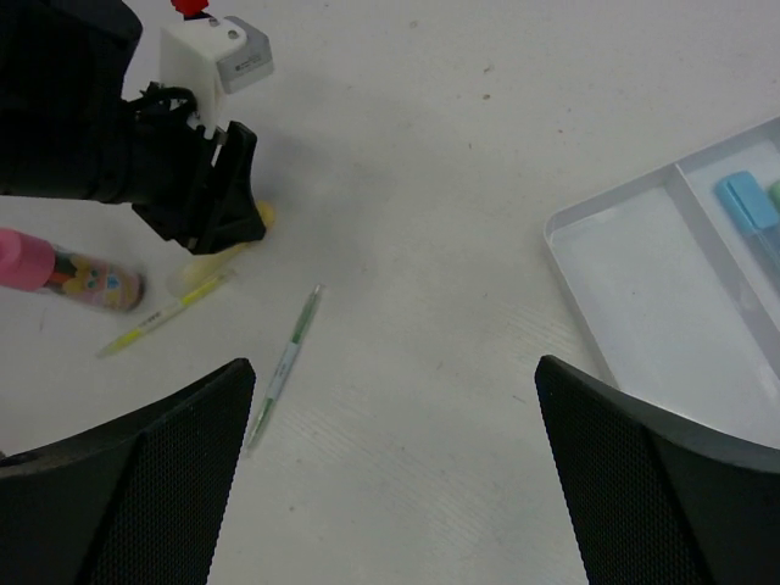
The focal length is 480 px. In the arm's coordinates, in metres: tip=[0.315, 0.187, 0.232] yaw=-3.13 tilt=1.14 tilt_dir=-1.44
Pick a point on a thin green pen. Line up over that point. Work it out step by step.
Thin green pen: pixel (274, 389)
Going straight down, the gripper lands at: (473, 394)
Gap right in the picture ≈ -0.161 m
Gap up in the picture ≈ 0.005 m
Picture right, in the arm's axes = (cos(yaw), sin(yaw)) = (cos(-3.13), sin(-3.13)) = (-1.000, -0.012)
Picture up, in the arm's axes = (-sin(yaw), cos(yaw)) = (0.012, -1.000)
Move = gap right × picture right + gap up × picture up = -0.161 × (-1.000, -0.012) + 0.005 × (0.012, -1.000) = (0.161, -0.003) m
Goal = tip + move = (0.315, 0.187) + (0.161, -0.003) = (0.476, 0.184) m
Distance to move = √(0.161² + (-0.003)²) = 0.161 m
Lined up already (within 0.02 m)? 0.161 ≥ 0.02, so no
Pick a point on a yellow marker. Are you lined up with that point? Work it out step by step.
Yellow marker: pixel (166, 313)
Going straight down, the gripper lands at: (473, 394)
Gap right in the picture ≈ -0.273 m
Gap up in the picture ≈ 0.074 m
Picture right, in the arm's axes = (cos(yaw), sin(yaw)) = (cos(-3.13), sin(-3.13)) = (-1.000, -0.012)
Picture up, in the arm's axes = (-sin(yaw), cos(yaw)) = (0.012, -1.000)
Move = gap right × picture right + gap up × picture up = -0.273 × (-1.000, -0.012) + 0.074 × (0.012, -1.000) = (0.274, -0.071) m
Goal = tip + move = (0.315, 0.187) + (0.274, -0.071) = (0.589, 0.116) m
Distance to move = √(0.274² + (-0.071)²) = 0.283 m
Lined up (within 0.02 m)? 0.283 ≥ 0.02, so no
